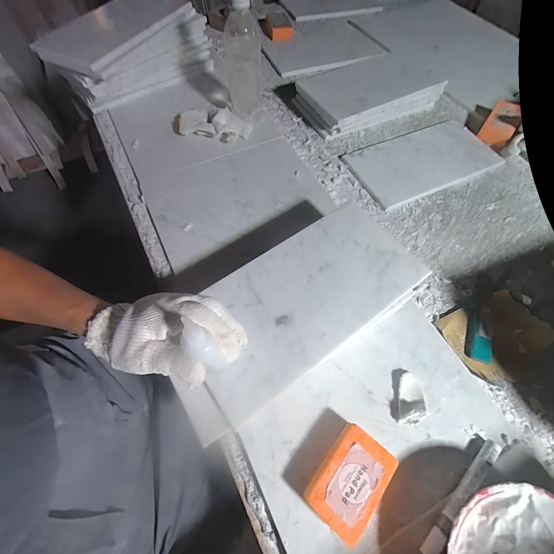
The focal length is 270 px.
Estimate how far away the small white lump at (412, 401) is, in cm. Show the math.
Opposite edges: (410, 372), (410, 424)
True size ≈ 6.5 cm
Apparent size = 424 - 372 = 52 px
Depth = focal length · true size / apparent size = 270 · 6.5 / 52 = 33.8 cm
